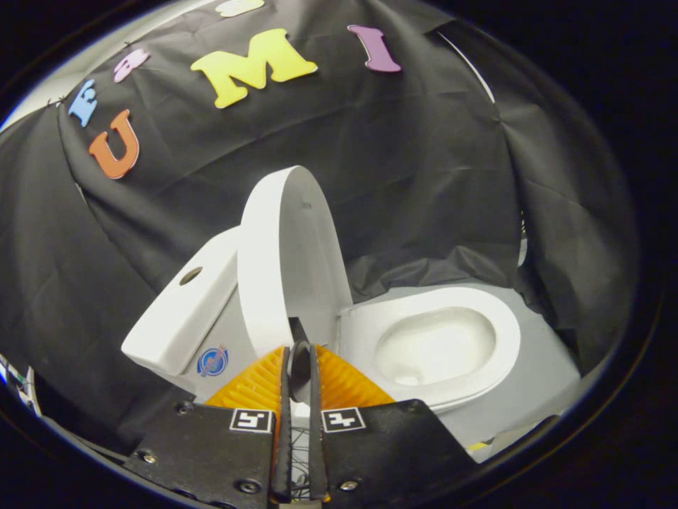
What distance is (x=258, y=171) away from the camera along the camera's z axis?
778 millimetres

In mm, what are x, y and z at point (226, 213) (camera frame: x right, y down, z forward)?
(-468, -201, 862)

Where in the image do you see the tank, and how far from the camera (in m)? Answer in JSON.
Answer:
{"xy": [183, 311], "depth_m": 0.220}

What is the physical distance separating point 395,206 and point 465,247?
450 millimetres

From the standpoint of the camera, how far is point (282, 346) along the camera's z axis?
0.131 metres

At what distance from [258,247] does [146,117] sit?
1.032 meters

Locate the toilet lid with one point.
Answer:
[289, 254]

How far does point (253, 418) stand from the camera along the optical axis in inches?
2.27

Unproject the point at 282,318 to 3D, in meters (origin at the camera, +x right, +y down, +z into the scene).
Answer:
(-0.034, 0.046, 0.133)

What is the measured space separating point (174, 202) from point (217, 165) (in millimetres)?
284

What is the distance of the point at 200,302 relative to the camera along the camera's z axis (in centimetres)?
23.7

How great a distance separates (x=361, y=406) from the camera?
78 millimetres

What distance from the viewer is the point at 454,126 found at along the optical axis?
696mm

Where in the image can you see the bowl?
(438, 346)

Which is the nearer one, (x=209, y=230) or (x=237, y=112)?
(x=237, y=112)

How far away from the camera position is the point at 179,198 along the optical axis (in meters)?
0.767

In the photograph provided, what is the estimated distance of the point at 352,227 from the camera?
39.52 inches

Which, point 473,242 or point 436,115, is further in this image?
point 473,242

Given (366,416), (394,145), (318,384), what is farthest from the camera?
(394,145)

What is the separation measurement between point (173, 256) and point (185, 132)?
697mm
